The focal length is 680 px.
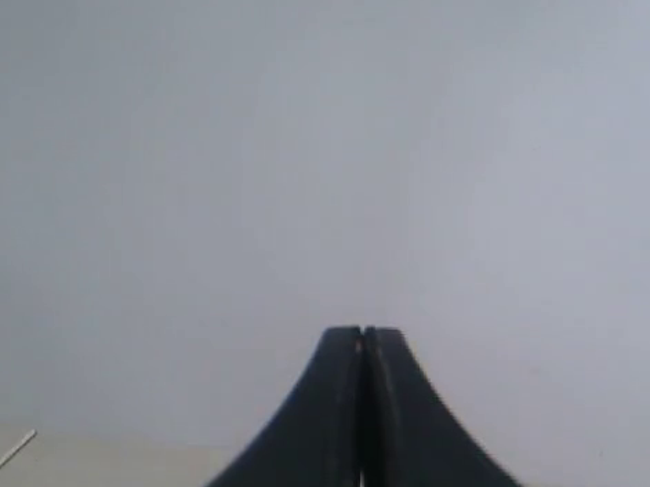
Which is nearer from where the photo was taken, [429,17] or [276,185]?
[429,17]

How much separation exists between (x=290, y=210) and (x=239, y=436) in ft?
0.823

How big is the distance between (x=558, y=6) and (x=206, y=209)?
15.01 inches

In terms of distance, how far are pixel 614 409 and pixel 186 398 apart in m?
0.442

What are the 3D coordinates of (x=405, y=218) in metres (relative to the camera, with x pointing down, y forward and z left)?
(-0.024, 0.661, -0.078)

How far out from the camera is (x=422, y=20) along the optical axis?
0.604 meters

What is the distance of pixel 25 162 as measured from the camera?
68.0 cm

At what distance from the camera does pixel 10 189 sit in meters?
0.690

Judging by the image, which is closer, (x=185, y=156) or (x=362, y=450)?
(x=362, y=450)

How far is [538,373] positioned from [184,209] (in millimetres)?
395

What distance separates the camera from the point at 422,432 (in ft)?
0.274

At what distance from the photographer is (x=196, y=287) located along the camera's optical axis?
27.58 inches

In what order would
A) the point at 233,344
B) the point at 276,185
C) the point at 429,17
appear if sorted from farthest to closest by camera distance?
the point at 233,344 > the point at 276,185 > the point at 429,17

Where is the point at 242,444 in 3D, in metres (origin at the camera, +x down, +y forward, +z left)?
(0.209, 0.736, 0.086)

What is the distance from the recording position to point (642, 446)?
27.74 inches

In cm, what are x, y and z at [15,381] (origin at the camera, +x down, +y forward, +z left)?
(14.4, 75.2, 32.4)

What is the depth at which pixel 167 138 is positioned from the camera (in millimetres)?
661

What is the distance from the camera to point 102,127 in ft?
2.176

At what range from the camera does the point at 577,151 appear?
2.067 ft

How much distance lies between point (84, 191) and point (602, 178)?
50.3 cm

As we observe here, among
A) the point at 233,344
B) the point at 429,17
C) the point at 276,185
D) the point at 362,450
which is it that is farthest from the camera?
the point at 233,344

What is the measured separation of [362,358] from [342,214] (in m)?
0.564
